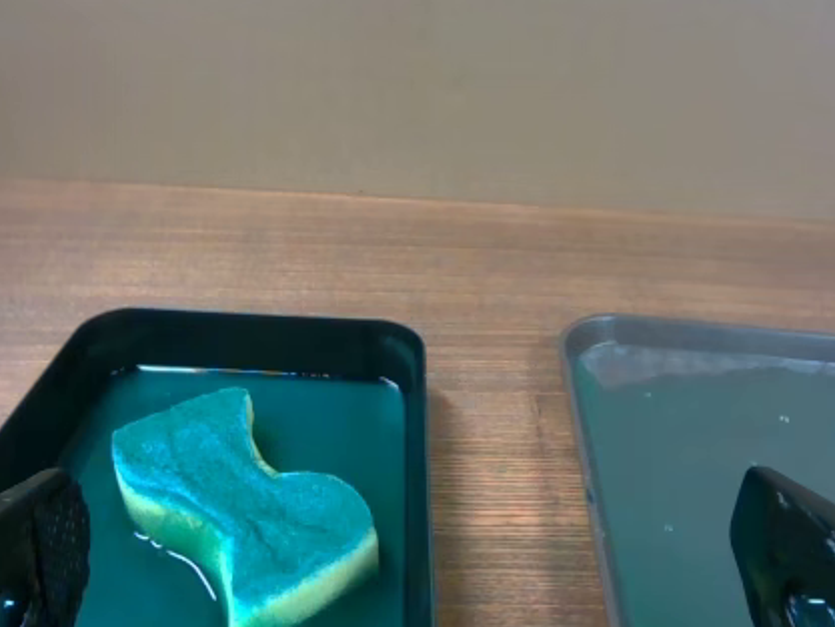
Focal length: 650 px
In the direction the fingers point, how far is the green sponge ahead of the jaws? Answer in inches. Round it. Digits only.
4
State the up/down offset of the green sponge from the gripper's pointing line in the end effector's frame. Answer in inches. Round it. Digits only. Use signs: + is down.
+5
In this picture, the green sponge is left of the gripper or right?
left
